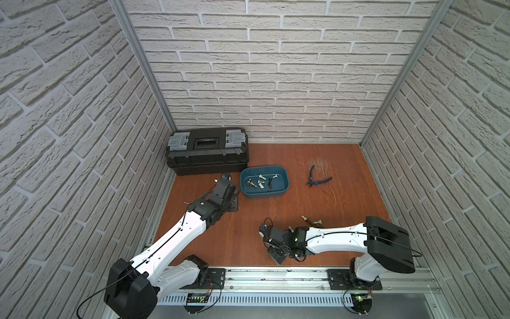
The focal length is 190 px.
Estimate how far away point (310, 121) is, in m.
1.154
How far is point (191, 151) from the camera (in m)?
0.946
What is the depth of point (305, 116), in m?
1.121
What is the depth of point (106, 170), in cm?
67.6
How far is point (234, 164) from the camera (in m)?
0.993
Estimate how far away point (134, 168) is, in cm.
82.8
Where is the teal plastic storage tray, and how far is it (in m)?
(257, 182), 1.024 m
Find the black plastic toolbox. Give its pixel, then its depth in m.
(200, 151), 0.941 m
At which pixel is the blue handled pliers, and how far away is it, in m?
(310, 182), 1.032 m
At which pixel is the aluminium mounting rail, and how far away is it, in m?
(238, 280), 0.768 m
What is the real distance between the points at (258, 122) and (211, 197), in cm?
65.4
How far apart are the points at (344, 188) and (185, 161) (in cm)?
83.4
